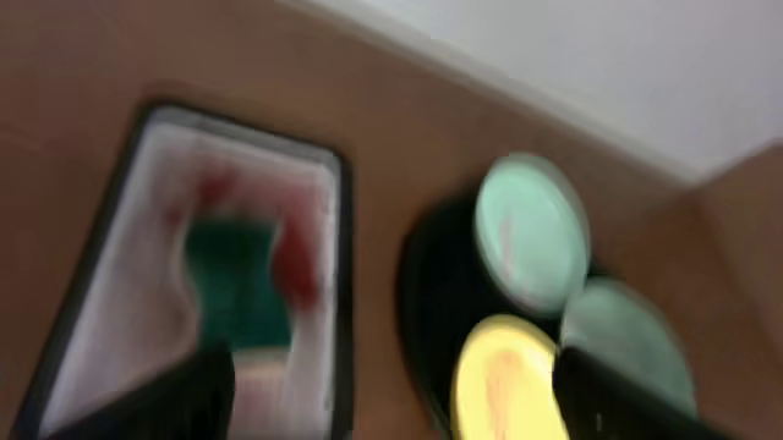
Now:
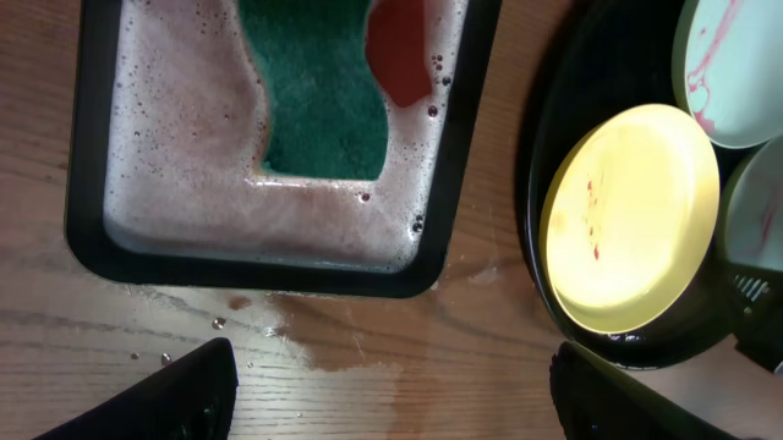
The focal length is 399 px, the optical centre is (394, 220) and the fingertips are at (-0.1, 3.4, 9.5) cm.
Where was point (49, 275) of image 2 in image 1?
out of view
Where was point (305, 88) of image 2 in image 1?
[227, 299]
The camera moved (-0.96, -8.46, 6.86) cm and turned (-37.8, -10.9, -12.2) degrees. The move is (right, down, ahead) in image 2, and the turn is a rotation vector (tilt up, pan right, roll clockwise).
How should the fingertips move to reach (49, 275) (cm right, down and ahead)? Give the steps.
Same point in image 1: out of view, so can't triangulate
Depth ≈ 20.4 cm
Right of the camera ≈ -17.9 cm
Down from the camera ≈ 2.8 cm
Offset = (right, down, depth) − fingertips = (-17.9, 2.8, 20.4) − (-0.1, 3.4, 9.5) = (-17.8, -0.6, 10.9) cm
Is that point where the fingertips would close? no
